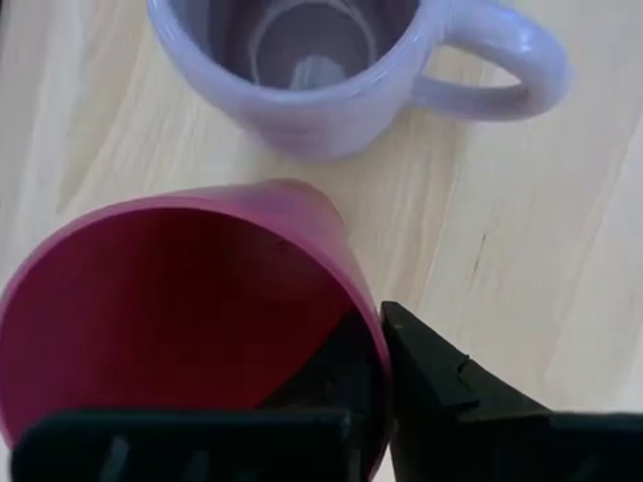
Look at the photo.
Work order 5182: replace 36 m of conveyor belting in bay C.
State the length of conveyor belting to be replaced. 36 m
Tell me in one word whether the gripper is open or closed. Closed
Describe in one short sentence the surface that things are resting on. They are on a pale surface with a wood grain.
What is the distance between the camera and pixel 631,317? Reply in plain English. About 26.5 centimeters.
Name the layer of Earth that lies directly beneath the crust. The mantle
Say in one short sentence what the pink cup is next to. The pink cup is next to a lilac mug with a handle.
Work out how much farther the lilac mug at 300,67 lies from the camera than pixel 472,42 does. Reply in plain English. Around 13.2 centimeters, I think.
